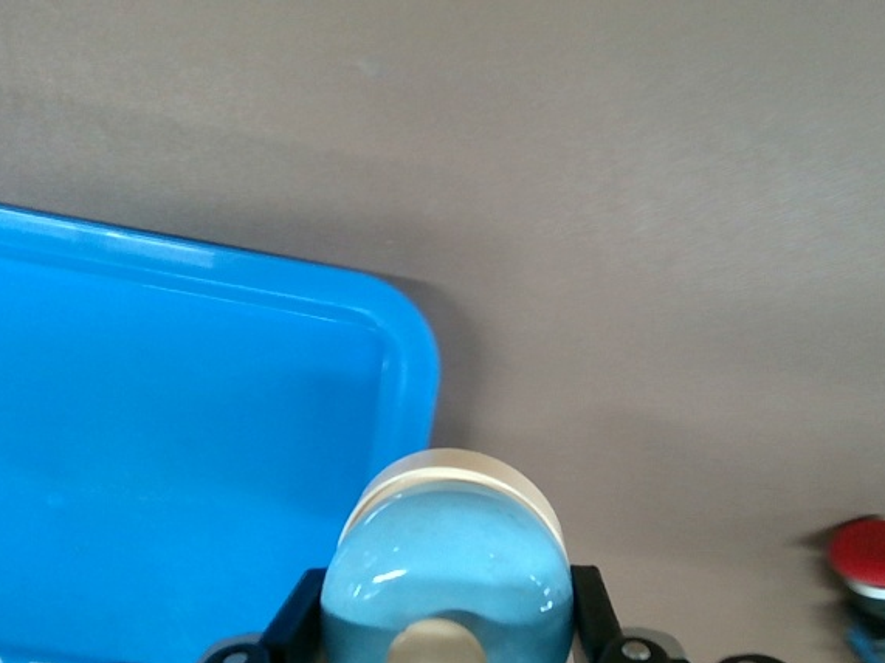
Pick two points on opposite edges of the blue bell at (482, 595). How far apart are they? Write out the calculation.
Actual span: about 5.5 cm
Edges: (321, 595), (572, 595)
Span in pixels = 572 - 321 = 251 px
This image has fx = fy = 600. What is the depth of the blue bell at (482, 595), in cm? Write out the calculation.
Depth = focal length * actual span / span in pixels = 600 * 5.5 / 251 = 13.1 cm
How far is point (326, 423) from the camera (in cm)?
26.2
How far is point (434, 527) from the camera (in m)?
0.13
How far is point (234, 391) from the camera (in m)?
0.26
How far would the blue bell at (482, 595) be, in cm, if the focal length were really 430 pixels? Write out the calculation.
Depth = focal length * actual span / span in pixels = 430 * 5.5 / 251 = 9.4 cm
